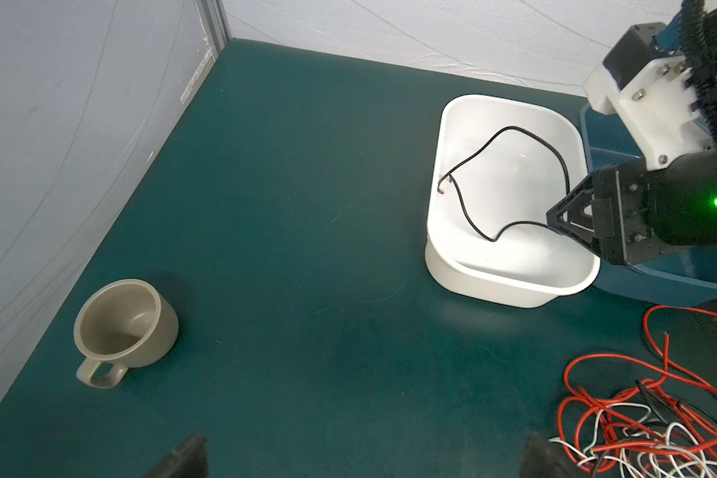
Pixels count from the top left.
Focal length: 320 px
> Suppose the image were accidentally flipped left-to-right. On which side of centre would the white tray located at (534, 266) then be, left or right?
left
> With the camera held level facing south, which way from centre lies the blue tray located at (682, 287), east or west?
west
